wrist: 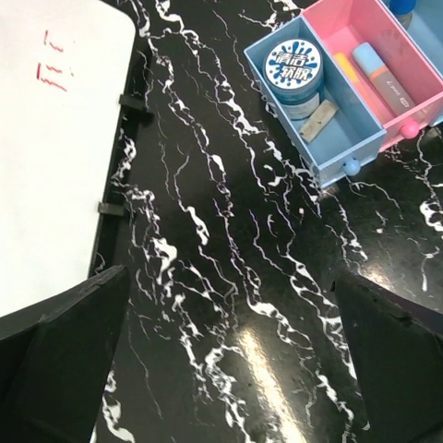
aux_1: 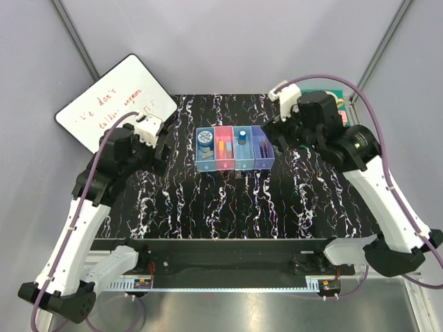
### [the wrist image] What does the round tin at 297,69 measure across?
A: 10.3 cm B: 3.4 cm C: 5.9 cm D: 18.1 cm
C

